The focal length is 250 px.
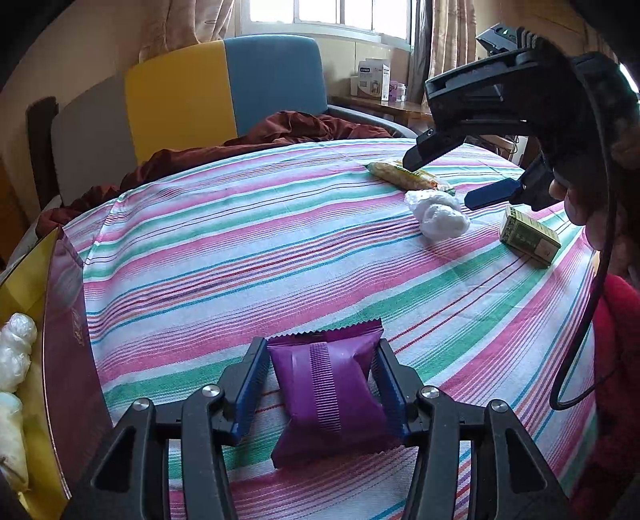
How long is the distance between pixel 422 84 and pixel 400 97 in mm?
309

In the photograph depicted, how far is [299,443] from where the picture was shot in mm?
76

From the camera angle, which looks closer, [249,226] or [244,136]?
[249,226]

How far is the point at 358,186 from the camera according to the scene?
263 millimetres

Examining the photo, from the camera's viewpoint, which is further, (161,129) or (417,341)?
(161,129)

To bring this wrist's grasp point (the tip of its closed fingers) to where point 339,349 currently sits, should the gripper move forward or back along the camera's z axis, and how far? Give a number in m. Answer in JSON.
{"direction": "back", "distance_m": 0.036}

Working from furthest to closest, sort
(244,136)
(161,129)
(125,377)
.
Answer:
(161,129) → (244,136) → (125,377)

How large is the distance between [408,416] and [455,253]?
16.3cm

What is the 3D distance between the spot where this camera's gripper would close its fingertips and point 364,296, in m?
0.043

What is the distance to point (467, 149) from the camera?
46.9 cm

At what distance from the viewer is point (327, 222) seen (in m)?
0.207

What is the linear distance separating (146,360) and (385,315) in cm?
14.4

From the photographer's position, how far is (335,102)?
39.68 inches

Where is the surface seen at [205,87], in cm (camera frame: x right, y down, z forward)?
(-38.2, -65.1, 57.2)

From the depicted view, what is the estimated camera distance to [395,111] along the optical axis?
74.2 cm

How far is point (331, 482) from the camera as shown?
7.6cm

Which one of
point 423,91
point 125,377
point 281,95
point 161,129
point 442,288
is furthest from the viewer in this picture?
point 423,91

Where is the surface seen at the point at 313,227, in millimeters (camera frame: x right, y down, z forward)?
(-4, -44, 202)

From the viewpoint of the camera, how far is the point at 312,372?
87mm

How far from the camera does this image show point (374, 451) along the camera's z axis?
8.4 cm

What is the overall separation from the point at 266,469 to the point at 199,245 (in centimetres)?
17.0

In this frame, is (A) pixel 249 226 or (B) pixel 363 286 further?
(A) pixel 249 226

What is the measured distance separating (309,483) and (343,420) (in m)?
0.037

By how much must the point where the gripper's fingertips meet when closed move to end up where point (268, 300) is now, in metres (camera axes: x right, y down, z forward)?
(-0.030, -0.022, 0.016)

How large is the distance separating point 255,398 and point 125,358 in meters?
0.097

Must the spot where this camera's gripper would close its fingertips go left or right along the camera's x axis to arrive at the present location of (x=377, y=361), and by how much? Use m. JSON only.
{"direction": "right", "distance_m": 0.025}

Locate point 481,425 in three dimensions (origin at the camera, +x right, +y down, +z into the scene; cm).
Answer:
(5.2, 4.7, 5.5)
